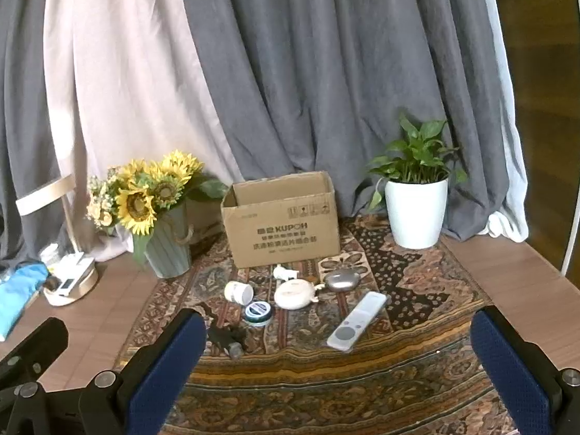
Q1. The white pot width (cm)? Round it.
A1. Around 12 centimeters

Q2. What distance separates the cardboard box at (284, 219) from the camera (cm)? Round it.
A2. Around 63 centimeters

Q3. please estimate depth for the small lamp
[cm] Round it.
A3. Around 59 centimeters

